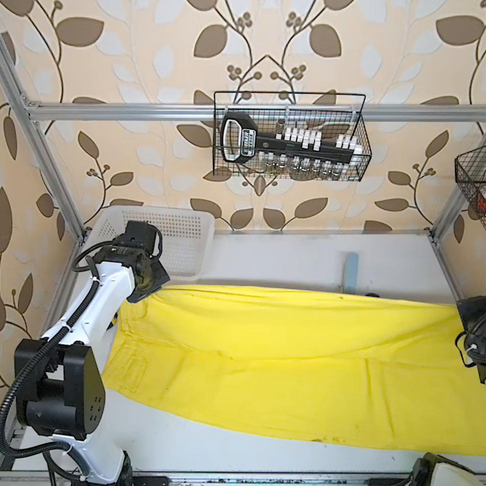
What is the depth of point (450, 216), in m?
1.19
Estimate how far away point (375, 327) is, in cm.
88.2
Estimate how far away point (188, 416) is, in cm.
85.5
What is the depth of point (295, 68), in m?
0.87
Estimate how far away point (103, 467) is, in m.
0.60
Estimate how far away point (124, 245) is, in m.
0.71
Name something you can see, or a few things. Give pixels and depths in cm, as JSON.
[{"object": "back black wire basket", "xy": [318, 135], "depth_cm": 82.9}, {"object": "black socket set holder", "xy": [241, 138], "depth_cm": 86.2}]
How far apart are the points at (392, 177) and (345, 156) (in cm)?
33.8
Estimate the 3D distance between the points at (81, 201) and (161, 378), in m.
0.63
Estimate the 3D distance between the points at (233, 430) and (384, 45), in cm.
92.3
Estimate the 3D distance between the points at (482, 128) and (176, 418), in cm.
106.8
